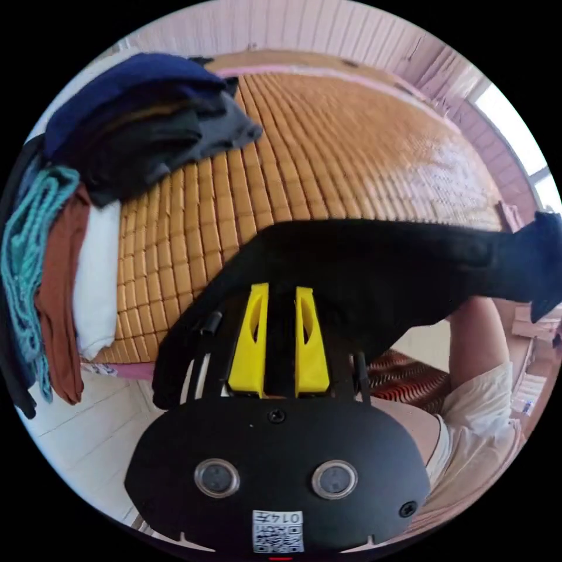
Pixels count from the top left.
> How far would I have to move to get from the spot at pixel (194, 294) to the spot at pixel (271, 227) in a straight line?
A: 3.2 inches B: 6.1 inches C: 0.9 inches D: 1.7 inches
B
> Please report the distance between the lens and the spot at pixel (194, 294).
A: 15.8 inches B: 8.9 inches
B
> Range to the spot at pixel (245, 245)?
A: 9.2 inches B: 17.6 inches
A
> Depth estimate for the spot at pixel (271, 227), please.
A: 9.4 inches B: 5.6 inches C: 15.6 inches D: 25.9 inches
A
